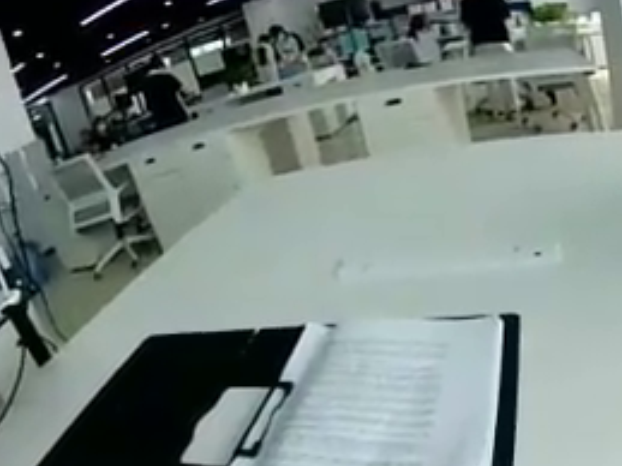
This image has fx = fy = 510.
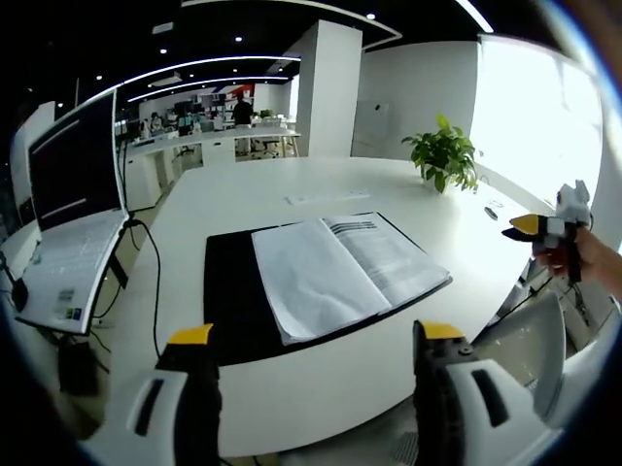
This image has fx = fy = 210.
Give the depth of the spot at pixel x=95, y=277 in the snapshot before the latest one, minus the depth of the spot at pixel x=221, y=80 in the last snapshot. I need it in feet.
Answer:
-4.6 feet
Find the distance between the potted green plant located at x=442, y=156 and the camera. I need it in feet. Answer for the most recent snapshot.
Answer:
~2.4 feet
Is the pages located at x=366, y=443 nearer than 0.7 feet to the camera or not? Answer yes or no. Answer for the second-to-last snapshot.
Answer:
No
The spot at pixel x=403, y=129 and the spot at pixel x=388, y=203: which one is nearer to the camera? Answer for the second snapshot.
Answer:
The spot at pixel x=388, y=203
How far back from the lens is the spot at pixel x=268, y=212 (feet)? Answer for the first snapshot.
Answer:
~3.5 feet
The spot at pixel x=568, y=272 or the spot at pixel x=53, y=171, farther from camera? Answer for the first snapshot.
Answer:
The spot at pixel x=53, y=171
